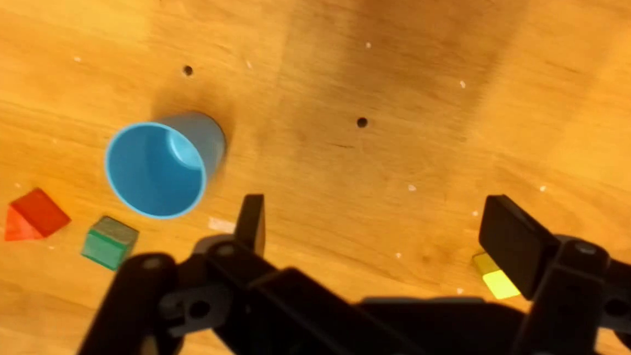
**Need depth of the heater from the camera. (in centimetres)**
No heater visible.

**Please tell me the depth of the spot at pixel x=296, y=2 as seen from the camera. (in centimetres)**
33.1

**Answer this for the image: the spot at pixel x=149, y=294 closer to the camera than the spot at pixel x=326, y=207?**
Yep.

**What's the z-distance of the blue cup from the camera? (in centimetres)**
35.4

